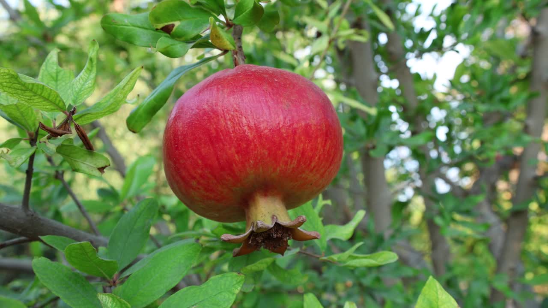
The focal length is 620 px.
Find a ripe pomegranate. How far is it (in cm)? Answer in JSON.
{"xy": [252, 151], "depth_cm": 28.6}
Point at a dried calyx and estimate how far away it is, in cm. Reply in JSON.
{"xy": [269, 227], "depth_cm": 29.3}
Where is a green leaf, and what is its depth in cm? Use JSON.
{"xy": [159, 97], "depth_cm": 33.1}
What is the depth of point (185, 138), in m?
0.295
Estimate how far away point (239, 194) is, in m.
0.304
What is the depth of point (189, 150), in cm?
29.4
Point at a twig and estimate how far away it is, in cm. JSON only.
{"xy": [29, 174], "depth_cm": 32.4}
